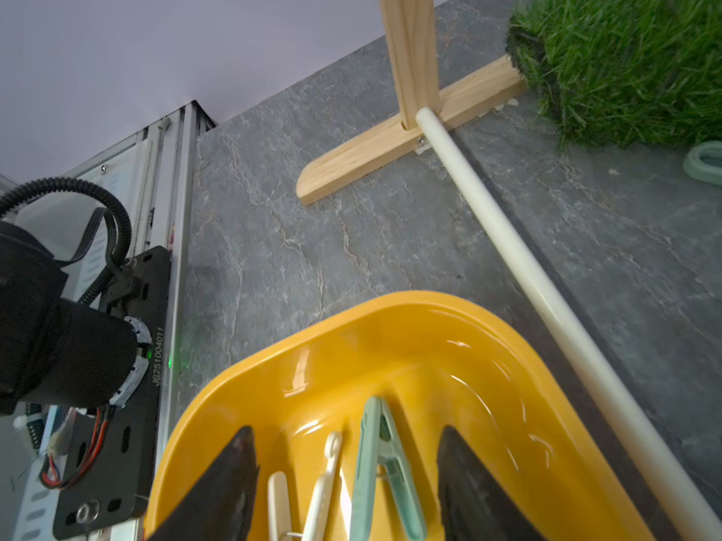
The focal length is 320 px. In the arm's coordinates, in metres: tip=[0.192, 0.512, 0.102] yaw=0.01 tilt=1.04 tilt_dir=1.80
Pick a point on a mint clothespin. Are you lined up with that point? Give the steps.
Mint clothespin: at (366, 467)
Where the gripper would land, going straight down: (400, 456)
Offset right in the image ≈ -0.012 m
Offset up in the image ≈ -0.004 m
Image right, in the arm's axes = (cos(yaw), sin(yaw)) = (cos(0.01), sin(0.01)) = (1.000, 0.010)
Image up, in the arm's axes = (-sin(yaw), cos(yaw)) = (-0.010, 1.000)
Move = offset right · image right + offset up · image up = -0.012 · (1.000, 0.010) + (-0.004) · (-0.010, 1.000) = (-0.012, -0.004) m
New position = tip + move = (0.192, 0.512) + (-0.012, -0.004) = (0.180, 0.508) m
Distance to move = √((-0.012)² + (-0.004)²) = 0.013 m
Lined up (within 0.02 m)? 0.013 < 0.02, so yes
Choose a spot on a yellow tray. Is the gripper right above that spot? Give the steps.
Yellow tray: at (429, 307)
Where the gripper would land, going straight down: (400, 456)
Offset right in the image ≈ 0.026 m
Offset up in the image ≈ 0.049 m
Image right, in the arm's axes = (cos(yaw), sin(yaw)) = (cos(0.01), sin(0.01)) = (1.000, 0.010)
Image up, in the arm's axes = (-sin(yaw), cos(yaw)) = (-0.010, 1.000)
Move = offset right · image right + offset up · image up = 0.026 · (1.000, 0.010) + 0.049 · (-0.010, 1.000) = (0.026, 0.049) m
New position = tip + move = (0.192, 0.512) + (0.026, 0.049) = (0.218, 0.561) m
Distance to move = √(0.026² + 0.049²) = 0.055 m
Lined up (within 0.02 m)? 0.055 ≥ 0.02, so no
